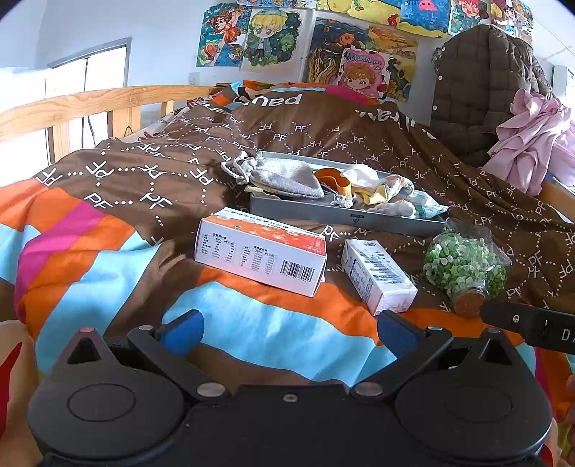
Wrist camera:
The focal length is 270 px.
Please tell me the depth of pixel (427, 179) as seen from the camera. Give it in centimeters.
Approx. 61.4cm.

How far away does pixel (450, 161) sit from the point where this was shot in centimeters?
Approx. 62.3cm.

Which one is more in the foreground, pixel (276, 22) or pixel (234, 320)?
Pixel (234, 320).

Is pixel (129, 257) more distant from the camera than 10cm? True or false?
True.

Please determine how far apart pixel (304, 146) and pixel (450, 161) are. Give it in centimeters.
Approx. 41.1cm.

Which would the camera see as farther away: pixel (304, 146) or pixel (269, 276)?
Pixel (304, 146).

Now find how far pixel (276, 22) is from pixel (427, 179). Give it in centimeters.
Approx. 104.1cm.

